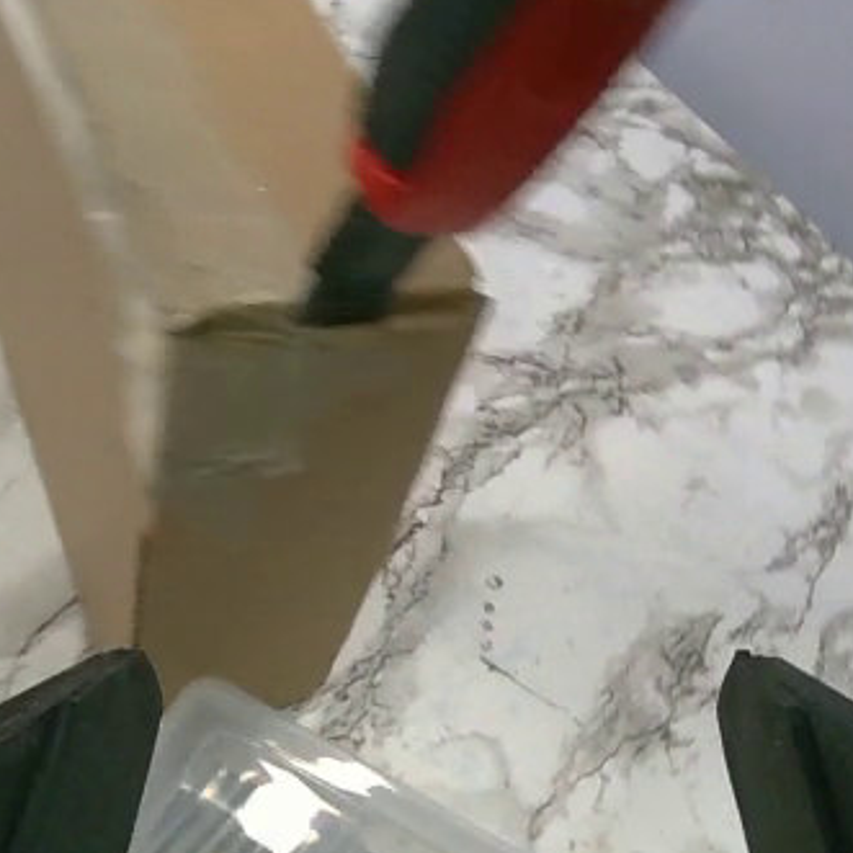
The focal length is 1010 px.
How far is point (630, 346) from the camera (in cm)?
49.3
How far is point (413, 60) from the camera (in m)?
0.13
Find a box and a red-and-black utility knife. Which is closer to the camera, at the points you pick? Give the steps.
Box: at (145, 88), depth ≈ 18.4 cm
Red-and-black utility knife: at (529, 14), depth ≈ 12.1 cm
Depths: 12.1 < 18.4
Closer: red-and-black utility knife
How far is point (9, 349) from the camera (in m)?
0.34
